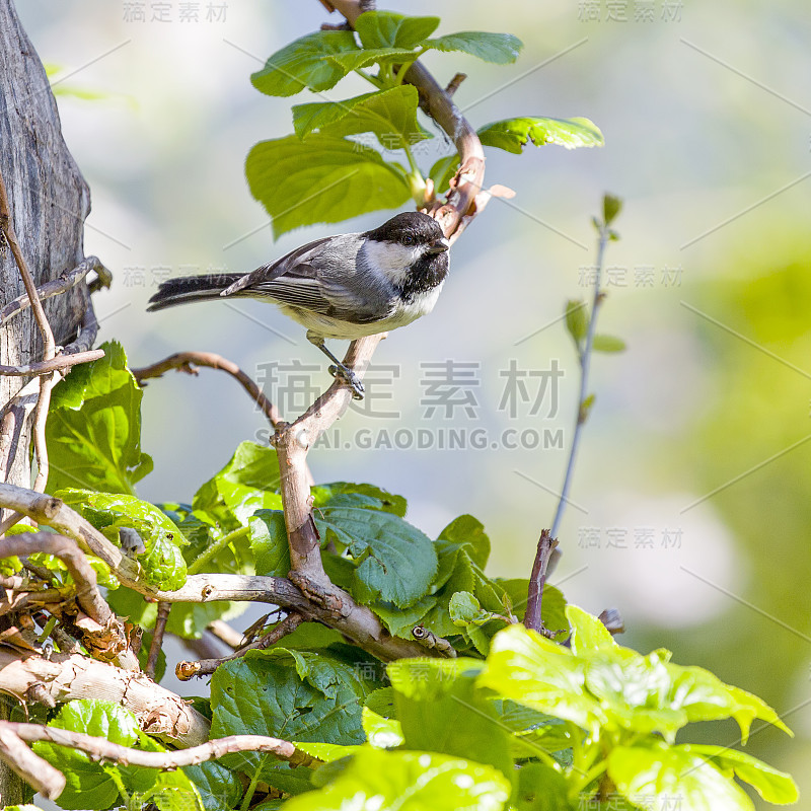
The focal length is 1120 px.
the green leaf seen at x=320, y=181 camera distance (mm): 447
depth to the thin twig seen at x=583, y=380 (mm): 404
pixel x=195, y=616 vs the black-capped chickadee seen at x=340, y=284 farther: black-capped chickadee seen at x=340, y=284
